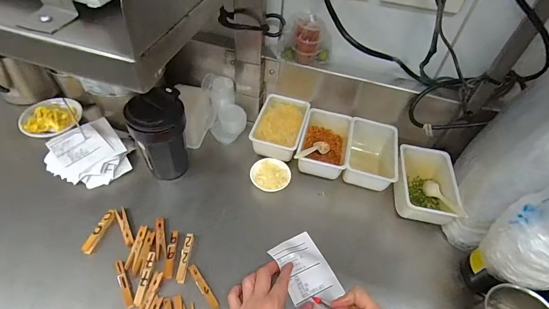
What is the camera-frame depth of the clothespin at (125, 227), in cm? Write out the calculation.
Edges: (119, 209), (130, 246)
Real size across the view ~ 6.2 cm
Size in pixels = sqrt((130 - 119)**2 + (246 - 209)**2) = 39 px
Focal length ~ 310 px
Depth = focal length * real size / size in pixels = 310 * 6.2 / 39 = 49.3 cm
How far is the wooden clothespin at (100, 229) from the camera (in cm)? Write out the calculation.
Edges: (114, 209), (84, 253)
Real size across the view ~ 8.5 cm
Size in pixels = sqrt((114 - 84)**2 + (253 - 209)**2) = 53 px
Depth = focal length * real size / size in pixels = 310 * 8.5 / 53 = 49.7 cm
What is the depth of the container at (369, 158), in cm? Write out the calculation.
Edges: (369, 119), (369, 189)
Real size across the view ~ 13.3 cm
Size in pixels = 189 - 119 = 70 px
Depth = focal length * real size / size in pixels = 310 * 13.3 / 70 = 58.9 cm
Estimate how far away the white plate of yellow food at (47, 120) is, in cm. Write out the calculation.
Edges: (19, 130), (81, 105)
Real size across the view ~ 13.5 cm
Size in pixels = sqrt((81 - 19)**2 + (130 - 105)**2) = 67 px
Depth = focal length * real size / size in pixels = 310 * 13.5 / 67 = 62.5 cm
